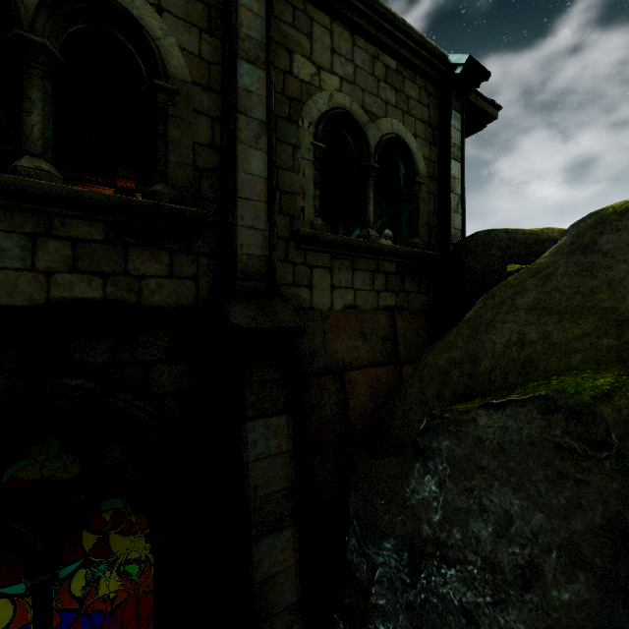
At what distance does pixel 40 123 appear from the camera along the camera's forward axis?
2619 millimetres

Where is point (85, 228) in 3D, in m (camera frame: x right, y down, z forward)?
(-2.00, -0.75, 2.74)

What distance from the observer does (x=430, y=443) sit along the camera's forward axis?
2967mm

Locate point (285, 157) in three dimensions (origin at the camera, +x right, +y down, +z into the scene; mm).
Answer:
(-356, -1927, 3865)

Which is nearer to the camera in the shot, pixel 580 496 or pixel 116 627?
pixel 580 496

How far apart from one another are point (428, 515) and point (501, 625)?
2.59 ft

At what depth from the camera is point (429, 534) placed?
2801 millimetres

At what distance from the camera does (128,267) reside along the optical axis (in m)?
2.93

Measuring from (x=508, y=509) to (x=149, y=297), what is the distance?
351 centimetres

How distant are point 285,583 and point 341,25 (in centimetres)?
679

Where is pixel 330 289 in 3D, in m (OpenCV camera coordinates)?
(0.22, -0.34, 4.27)

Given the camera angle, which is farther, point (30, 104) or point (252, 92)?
point (252, 92)

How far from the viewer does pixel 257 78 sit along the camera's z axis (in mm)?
3504

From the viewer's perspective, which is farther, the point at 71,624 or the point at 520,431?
the point at 71,624

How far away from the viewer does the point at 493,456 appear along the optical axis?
98.6 inches

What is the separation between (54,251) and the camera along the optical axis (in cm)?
263

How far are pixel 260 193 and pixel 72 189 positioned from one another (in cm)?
171

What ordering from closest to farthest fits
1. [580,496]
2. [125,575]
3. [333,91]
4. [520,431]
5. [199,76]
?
[580,496] < [520,431] < [199,76] < [333,91] < [125,575]

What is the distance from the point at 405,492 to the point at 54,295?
3645 millimetres

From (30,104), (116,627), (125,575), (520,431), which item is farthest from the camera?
(125,575)

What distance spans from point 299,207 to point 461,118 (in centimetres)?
402

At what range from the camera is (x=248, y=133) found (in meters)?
3.44

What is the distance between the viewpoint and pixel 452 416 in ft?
9.36
